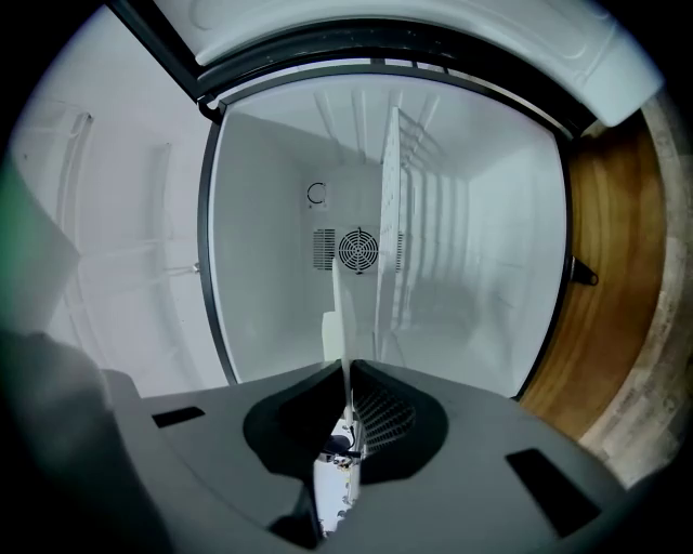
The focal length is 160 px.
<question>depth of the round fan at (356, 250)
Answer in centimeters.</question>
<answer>approximately 36.2 cm</answer>
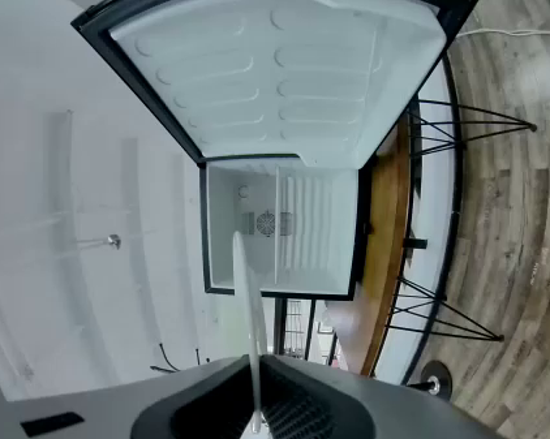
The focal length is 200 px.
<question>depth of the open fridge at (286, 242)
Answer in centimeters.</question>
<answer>approximately 85.2 cm</answer>
